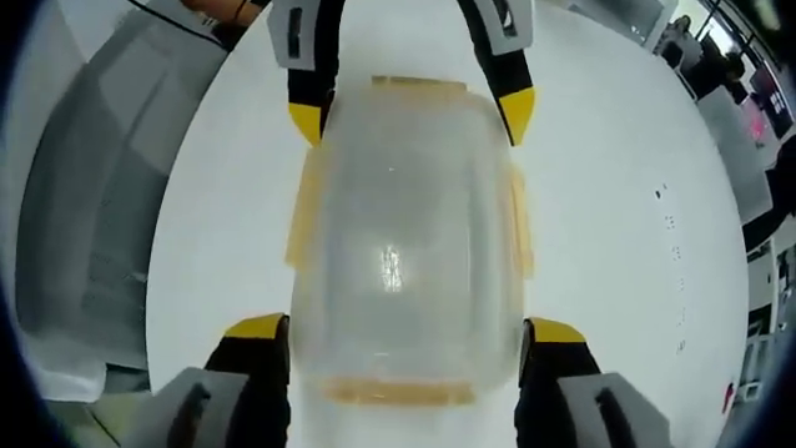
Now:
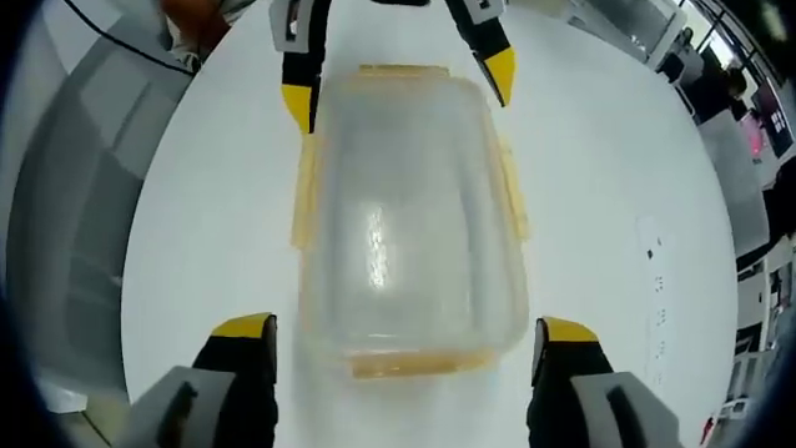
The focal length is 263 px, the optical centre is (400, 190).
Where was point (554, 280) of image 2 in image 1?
[577, 204]
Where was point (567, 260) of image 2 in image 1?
[585, 189]
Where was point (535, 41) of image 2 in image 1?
[538, 22]
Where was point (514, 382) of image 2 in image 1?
[557, 298]
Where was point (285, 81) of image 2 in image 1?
moved
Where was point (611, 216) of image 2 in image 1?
[619, 160]
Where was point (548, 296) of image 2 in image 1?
[574, 218]
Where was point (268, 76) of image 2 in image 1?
hidden
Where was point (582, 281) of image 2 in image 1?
[601, 209]
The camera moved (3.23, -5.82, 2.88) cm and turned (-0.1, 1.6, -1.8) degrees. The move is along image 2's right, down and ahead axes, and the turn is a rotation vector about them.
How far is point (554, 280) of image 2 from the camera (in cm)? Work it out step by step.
Same point in image 1: (577, 204)
Lens distortion: too large to triangulate
Depth ≈ 18.9 cm
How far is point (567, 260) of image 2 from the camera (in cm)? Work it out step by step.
Same point in image 1: (585, 189)
Lens distortion: too large to triangulate
Depth ≈ 19.7 cm
